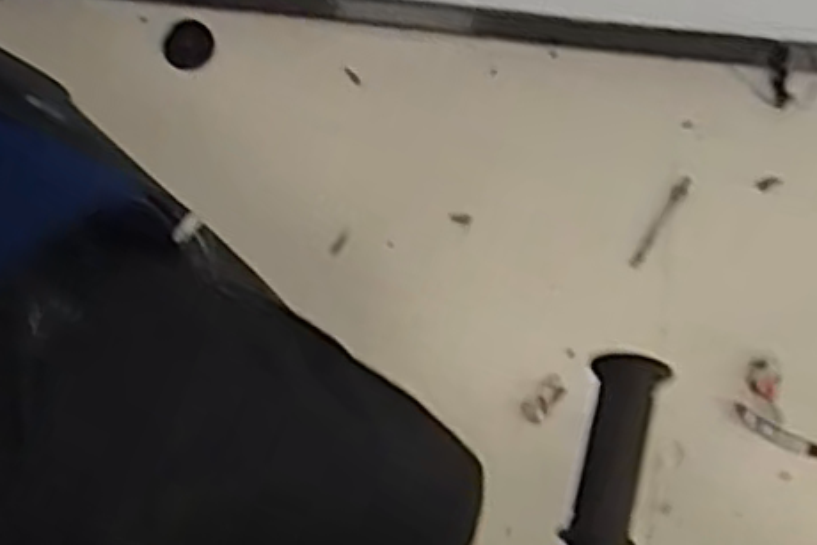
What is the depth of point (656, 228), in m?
1.072
